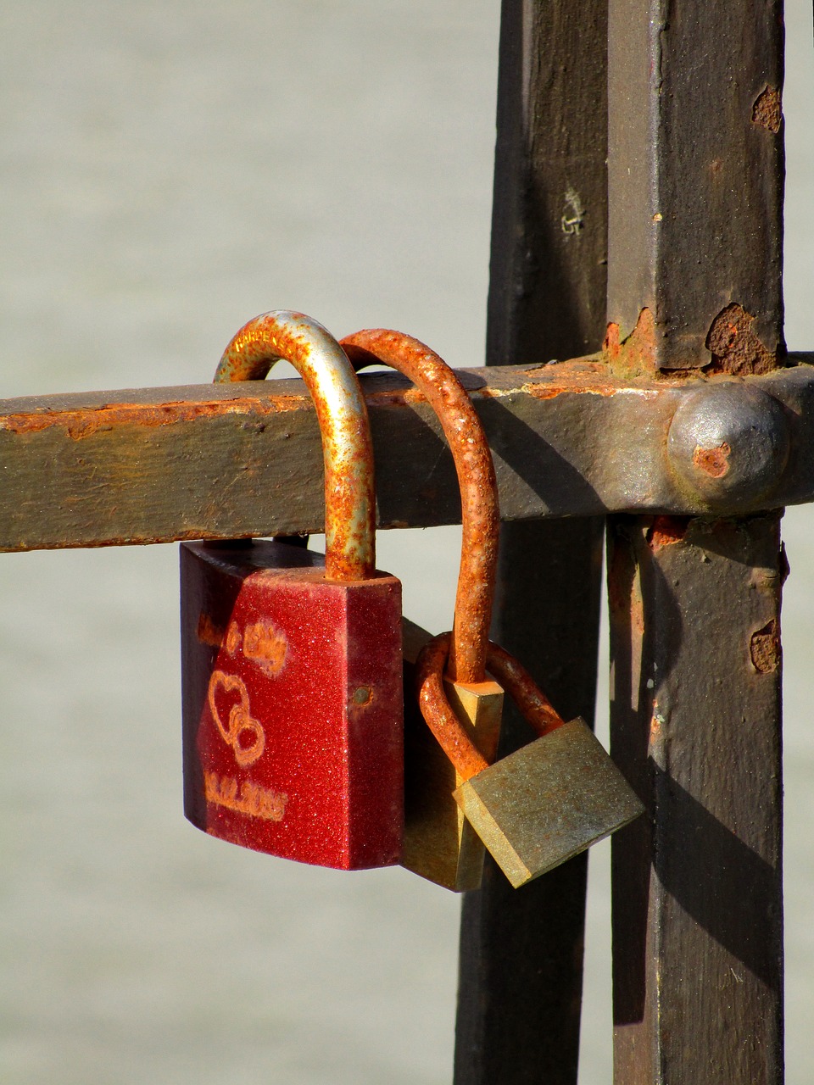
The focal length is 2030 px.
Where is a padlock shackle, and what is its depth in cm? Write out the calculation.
Location: (470, 484)
Opposite edges: (411, 337), (483, 676)
Apparent size = sqrt((483 - 411)^2 + (676 - 337)^2) = 347 px
Real size ≈ 5.1 cm
Depth = focal length * real size / apparent size = 2030 * 5.1 / 347 = 29.8 cm
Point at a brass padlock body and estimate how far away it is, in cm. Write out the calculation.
Location: (547, 802)
Opposite edges: (477, 832), (616, 770)
Apparent size = sqrt((616 - 477)^2 + (832 - 770)^2) = 152 px
Real size ≈ 2.3 cm
Depth = focal length * real size / apparent size = 2030 * 2.3 / 152 = 30.7 cm
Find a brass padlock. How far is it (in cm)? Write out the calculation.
Location: (467, 673)
Opposite edges: (427, 347), (454, 890)
Apparent size = sqrt((454 - 427)^2 + (890 - 347)^2) = 544 px
Real size ≈ 8.2 cm
Depth = focal length * real size / apparent size = 2030 * 8.2 / 544 = 30.6 cm
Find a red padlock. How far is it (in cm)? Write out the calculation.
Location: (298, 647)
Opposite edges: (298, 859), (303, 317)
Apparent size = sqrt((303 - 298)^2 + (859 - 317)^2) = 542 px
Real size ≈ 8.2 cm
Depth = focal length * real size / apparent size = 2030 * 8.2 / 542 = 30.7 cm
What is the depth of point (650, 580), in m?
0.332
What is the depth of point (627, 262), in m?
0.332
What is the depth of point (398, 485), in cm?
31.5
